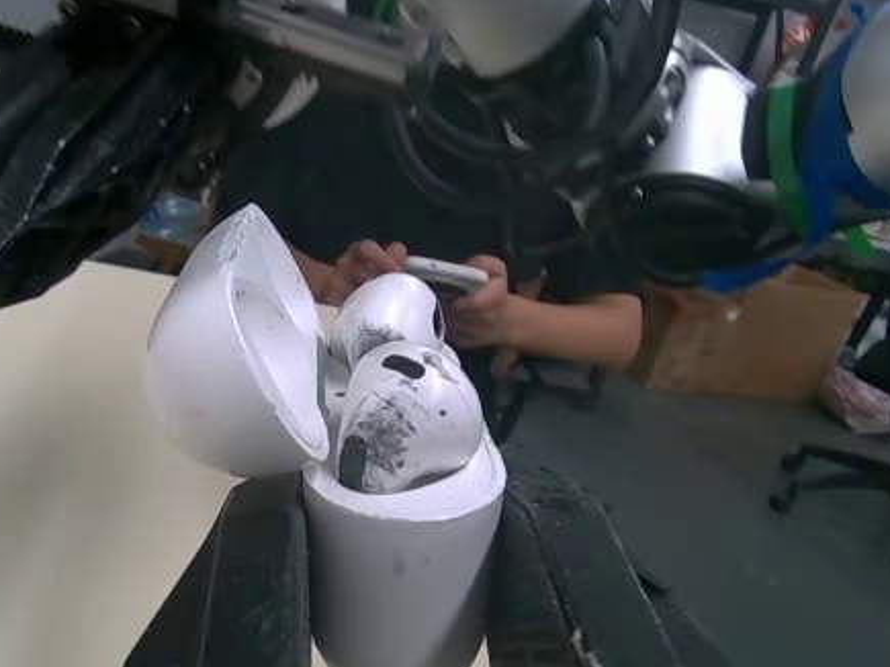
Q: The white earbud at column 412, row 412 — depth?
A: 7.9 cm
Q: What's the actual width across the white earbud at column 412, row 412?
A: 1.4 cm
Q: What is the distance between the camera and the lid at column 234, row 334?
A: 7.8 cm
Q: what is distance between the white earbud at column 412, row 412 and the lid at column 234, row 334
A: 1.9 cm
